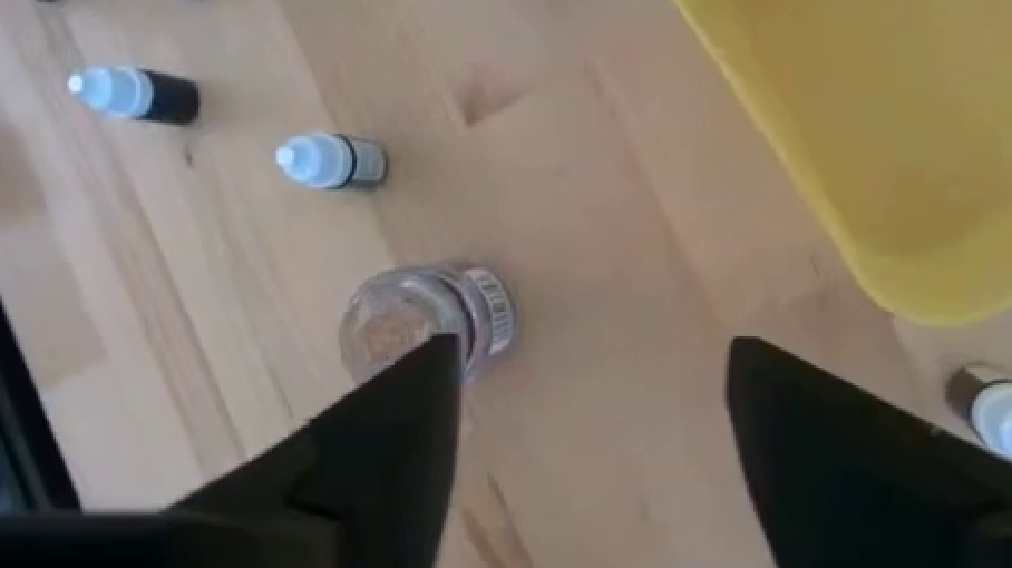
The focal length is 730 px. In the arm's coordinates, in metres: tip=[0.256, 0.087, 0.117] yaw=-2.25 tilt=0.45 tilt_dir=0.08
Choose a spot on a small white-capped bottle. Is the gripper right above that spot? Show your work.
Small white-capped bottle: at (326, 159)
Spot straight below the gripper: (693, 289)
Gap right in the picture ≈ -0.110 m
Gap up in the picture ≈ 0.041 m
Picture right, in the arm's axes = (cos(yaw), sin(yaw)) = (cos(-2.25), sin(-2.25)) = (-0.628, -0.778)
Picture up, in the arm's axes = (-sin(yaw), cos(yaw)) = (0.778, -0.628)
Move = gap right × picture right + gap up × picture up = -0.110 × (-0.628, -0.778) + 0.041 × (0.778, -0.628) = (0.101, 0.060) m
New position = tip + move = (0.256, 0.087) + (0.101, 0.060) = (0.357, 0.147) m
Length of the move = √(0.101² + 0.060²) = 0.117 m
Lined up (within 0.02 m)? 0.117 ≥ 0.02, so no
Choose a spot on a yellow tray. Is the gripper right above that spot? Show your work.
Yellow tray: at (966, 7)
Spot straight below the gripper: (693, 289)
Gap right in the picture ≈ 0.076 m
Gap up in the picture ≈ 0.084 m
Picture right, in the arm's axes = (cos(yaw), sin(yaw)) = (cos(-2.25), sin(-2.25)) = (-0.628, -0.778)
Picture up, in the arm's axes = (-sin(yaw), cos(yaw)) = (0.778, -0.628)
Move = gap right × picture right + gap up × picture up = 0.076 × (-0.628, -0.778) + 0.084 × (0.778, -0.628) = (0.018, -0.112) m
New position = tip + move = (0.256, 0.087) + (0.018, -0.112) = (0.274, -0.025) m
Length of the move = √(0.018² + (-0.112)²) = 0.113 m
Lined up (within 0.02 m)? 0.113 ≥ 0.02, so no
